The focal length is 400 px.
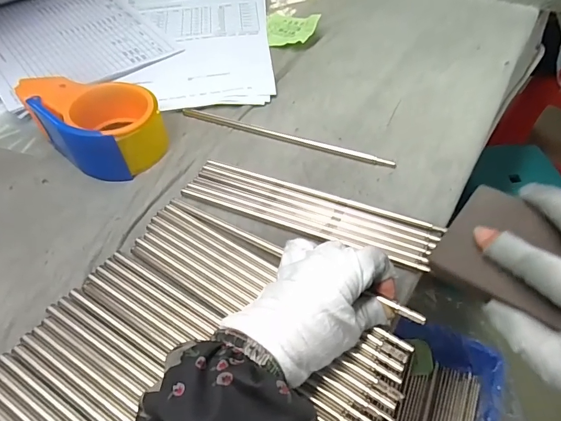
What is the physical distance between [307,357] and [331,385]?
46 millimetres

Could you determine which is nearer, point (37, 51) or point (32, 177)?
point (32, 177)

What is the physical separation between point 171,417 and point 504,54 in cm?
53.5

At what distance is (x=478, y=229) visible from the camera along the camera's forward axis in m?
0.250

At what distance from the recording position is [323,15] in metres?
0.567

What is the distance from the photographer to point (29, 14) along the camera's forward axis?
61.6cm

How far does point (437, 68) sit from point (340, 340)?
1.242 ft

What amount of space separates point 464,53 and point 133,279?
47.4cm

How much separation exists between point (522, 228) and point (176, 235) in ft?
0.863

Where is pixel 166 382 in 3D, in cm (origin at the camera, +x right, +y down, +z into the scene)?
(-6.0, 9.1, 21.4)

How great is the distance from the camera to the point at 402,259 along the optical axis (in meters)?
0.307

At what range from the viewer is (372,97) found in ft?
1.488

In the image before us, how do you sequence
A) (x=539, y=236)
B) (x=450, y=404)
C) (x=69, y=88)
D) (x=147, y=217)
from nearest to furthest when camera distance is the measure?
1. (x=539, y=236)
2. (x=147, y=217)
3. (x=69, y=88)
4. (x=450, y=404)

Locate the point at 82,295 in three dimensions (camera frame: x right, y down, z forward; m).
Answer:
(-0.154, 0.066, 0.318)

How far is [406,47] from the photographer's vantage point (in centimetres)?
51.6

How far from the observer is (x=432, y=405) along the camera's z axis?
92.7 cm

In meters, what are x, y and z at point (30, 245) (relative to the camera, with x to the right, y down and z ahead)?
(-0.213, 0.030, 0.350)

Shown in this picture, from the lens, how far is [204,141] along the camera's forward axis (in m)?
0.422

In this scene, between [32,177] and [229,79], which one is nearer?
[32,177]

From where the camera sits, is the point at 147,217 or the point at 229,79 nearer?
the point at 147,217

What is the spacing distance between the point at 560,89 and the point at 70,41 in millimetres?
1203

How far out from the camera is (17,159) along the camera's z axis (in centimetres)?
42.4

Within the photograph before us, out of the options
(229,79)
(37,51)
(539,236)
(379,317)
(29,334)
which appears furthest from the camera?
(37,51)
